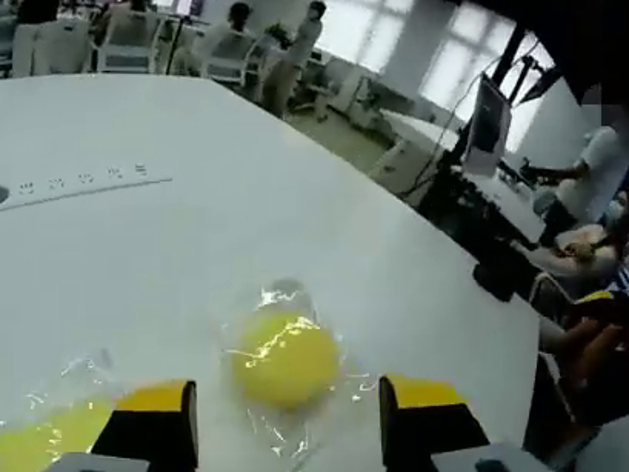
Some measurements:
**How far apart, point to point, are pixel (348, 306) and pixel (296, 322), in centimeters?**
12.1 centimeters.

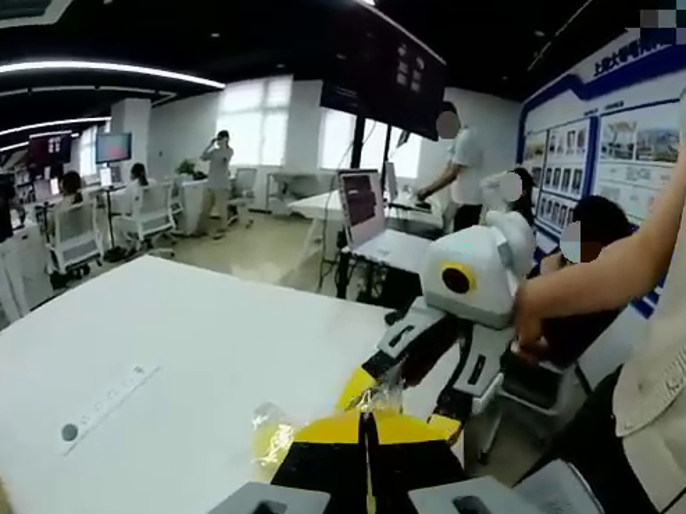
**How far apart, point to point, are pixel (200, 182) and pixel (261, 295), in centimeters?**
369.6 centimeters.

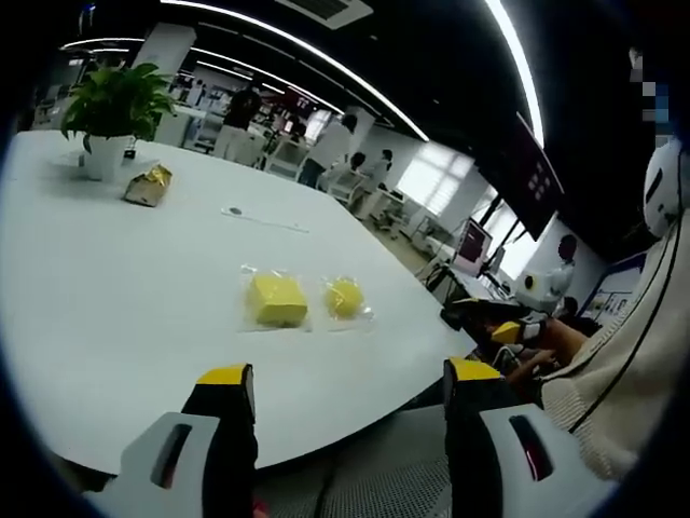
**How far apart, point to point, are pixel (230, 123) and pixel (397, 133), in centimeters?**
523.7 centimeters.

